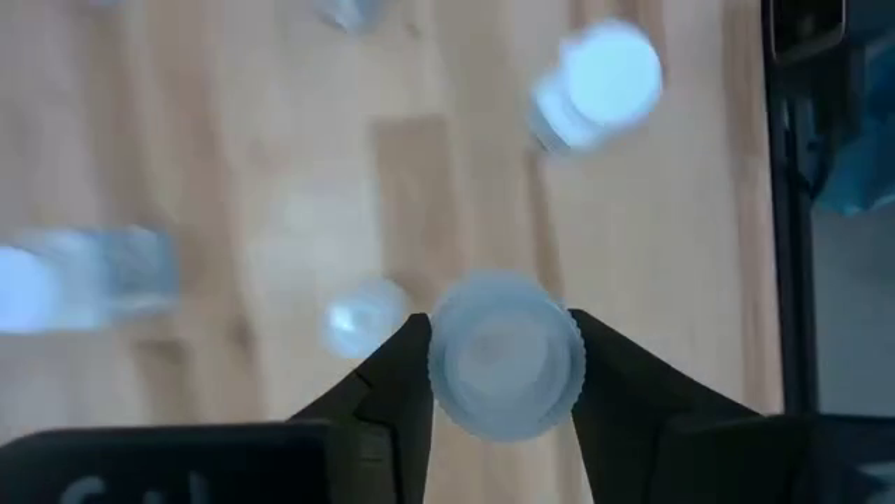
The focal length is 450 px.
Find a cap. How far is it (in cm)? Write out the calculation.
Pixel: (30, 282)
Edges: (30, 252), (30, 332)
Size in the image = 332 - 252 = 80 px
Actual size ≈ 3.6 cm
Depth = focal length · actual size / size in the image = 450 · 3.6 / 80 = 20.2 cm
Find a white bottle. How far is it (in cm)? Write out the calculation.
Pixel: (595, 97)
Edges: (566, 44), (618, 132)
Size in the image = √((618 - 566)² + (132 - 44)²) = 102 px
Actual size ≈ 4.2 cm
Depth = focal length · actual size / size in the image = 450 · 4.2 / 102 = 18.5 cm
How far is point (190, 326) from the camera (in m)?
0.285
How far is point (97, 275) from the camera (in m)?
0.215
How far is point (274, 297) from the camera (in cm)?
28.1
